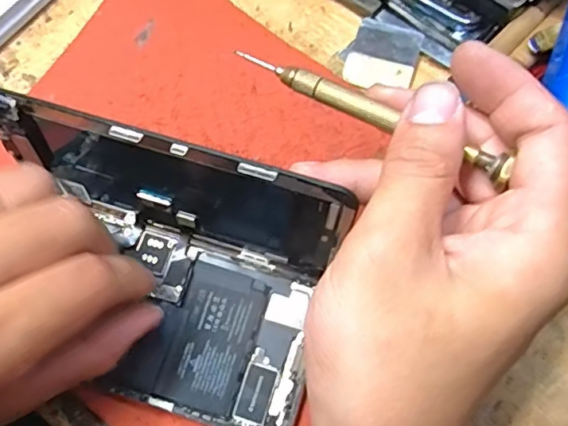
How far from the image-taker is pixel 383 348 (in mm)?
153

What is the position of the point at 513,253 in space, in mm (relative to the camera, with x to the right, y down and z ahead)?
(66, 12, 156)

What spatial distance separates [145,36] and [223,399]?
191mm

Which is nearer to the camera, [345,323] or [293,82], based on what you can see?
[345,323]

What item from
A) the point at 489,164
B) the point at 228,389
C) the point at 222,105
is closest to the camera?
the point at 489,164

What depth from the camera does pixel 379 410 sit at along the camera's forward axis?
0.155 metres

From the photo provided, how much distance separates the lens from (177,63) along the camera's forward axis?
0.292 metres

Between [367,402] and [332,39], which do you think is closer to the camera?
[367,402]

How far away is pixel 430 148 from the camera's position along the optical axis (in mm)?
171

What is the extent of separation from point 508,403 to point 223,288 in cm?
14.0

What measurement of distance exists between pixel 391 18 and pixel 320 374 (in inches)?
8.34

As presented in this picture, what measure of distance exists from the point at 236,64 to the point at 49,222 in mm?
143

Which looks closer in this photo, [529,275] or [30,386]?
[529,275]

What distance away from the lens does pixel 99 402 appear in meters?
0.244

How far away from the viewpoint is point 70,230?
0.193 m

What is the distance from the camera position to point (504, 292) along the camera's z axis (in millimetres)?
152

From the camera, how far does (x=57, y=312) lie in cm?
17.5

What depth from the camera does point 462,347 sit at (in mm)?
151

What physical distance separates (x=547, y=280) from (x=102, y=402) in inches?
7.56

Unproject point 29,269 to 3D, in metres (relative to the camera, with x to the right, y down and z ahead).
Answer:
(-0.084, 0.019, 0.179)

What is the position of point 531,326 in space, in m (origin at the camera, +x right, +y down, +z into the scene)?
(0.071, 0.032, 0.155)

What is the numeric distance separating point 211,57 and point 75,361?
6.69 inches

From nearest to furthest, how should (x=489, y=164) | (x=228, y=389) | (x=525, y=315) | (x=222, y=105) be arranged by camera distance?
(x=525, y=315), (x=489, y=164), (x=228, y=389), (x=222, y=105)
